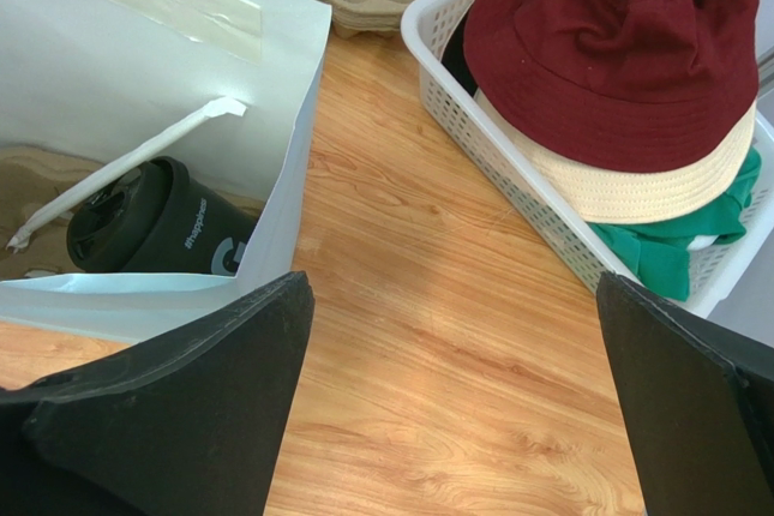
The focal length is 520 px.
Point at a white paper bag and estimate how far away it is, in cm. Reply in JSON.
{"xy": [114, 30], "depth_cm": 23.7}
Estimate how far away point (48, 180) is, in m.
0.35
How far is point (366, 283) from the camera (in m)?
0.44
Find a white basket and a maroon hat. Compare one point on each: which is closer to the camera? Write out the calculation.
White basket: pixel (433, 12), depth ≈ 43.3 cm
Maroon hat: pixel (611, 27), depth ≈ 35.8 cm
Comparison: 35.8 < 43.3
Closer: maroon hat
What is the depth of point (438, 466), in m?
0.41
